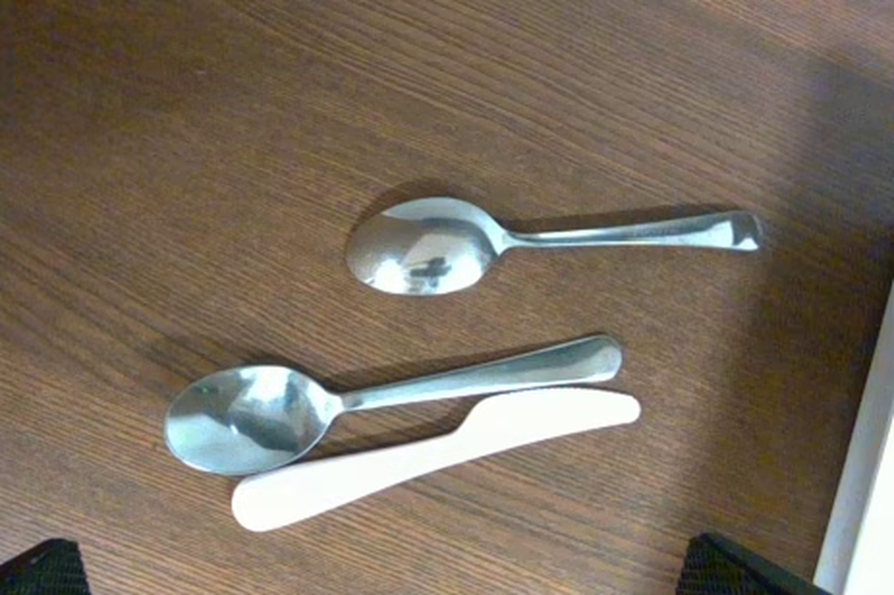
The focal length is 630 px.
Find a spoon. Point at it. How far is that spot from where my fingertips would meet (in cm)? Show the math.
Where the fingertips would meet: pixel (383, 572), depth ≈ 9.5 cm
Spoon: pixel (251, 416), depth ≈ 24.1 cm
Forward = object depth − fingertip depth = 24.1 − 9.5 = 14.6 cm
Right of the fingertips ≈ -5.2 cm
Down from the fingertips ≈ -0.8 cm
Total distance = √(forward² + right² + down²) = √(14.6² + (-5.2)² + (-0.8)²) = 15.5 cm
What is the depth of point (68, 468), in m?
0.251
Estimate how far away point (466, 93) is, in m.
0.288
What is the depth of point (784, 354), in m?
0.284
